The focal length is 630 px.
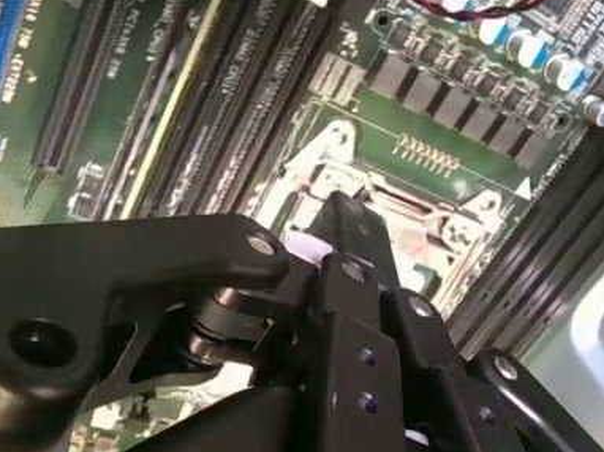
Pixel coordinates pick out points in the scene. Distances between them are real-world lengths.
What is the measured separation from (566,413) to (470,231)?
9.9 cm

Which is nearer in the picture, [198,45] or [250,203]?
[198,45]

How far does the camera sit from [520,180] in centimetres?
19.8

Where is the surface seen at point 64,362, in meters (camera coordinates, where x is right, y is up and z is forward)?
(-0.027, -0.015, 0.070)

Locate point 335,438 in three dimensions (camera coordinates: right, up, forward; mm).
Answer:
(4, -25, 71)

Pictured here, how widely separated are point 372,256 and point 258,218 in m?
0.060

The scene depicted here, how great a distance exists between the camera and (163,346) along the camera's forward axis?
104mm

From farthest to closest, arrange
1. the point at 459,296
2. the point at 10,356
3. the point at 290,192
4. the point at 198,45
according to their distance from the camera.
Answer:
1. the point at 459,296
2. the point at 290,192
3. the point at 198,45
4. the point at 10,356

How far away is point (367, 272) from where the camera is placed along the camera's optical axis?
11.9 centimetres

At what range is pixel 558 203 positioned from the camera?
0.665 ft

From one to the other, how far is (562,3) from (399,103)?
0.169 ft

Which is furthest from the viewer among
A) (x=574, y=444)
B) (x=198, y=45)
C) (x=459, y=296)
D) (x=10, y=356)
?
(x=459, y=296)

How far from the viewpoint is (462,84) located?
17.8cm

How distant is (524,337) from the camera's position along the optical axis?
23.1 cm

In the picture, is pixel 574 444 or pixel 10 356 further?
pixel 574 444

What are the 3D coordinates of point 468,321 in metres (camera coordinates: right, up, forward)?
(0.060, -0.034, 0.221)

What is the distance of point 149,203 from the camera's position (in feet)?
0.576

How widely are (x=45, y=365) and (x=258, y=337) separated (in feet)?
0.141

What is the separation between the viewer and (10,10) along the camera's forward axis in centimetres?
14.2

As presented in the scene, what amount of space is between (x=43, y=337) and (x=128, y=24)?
10.3 centimetres

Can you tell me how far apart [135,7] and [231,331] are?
89 millimetres

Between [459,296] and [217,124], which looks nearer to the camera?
[217,124]

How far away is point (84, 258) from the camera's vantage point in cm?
8.4
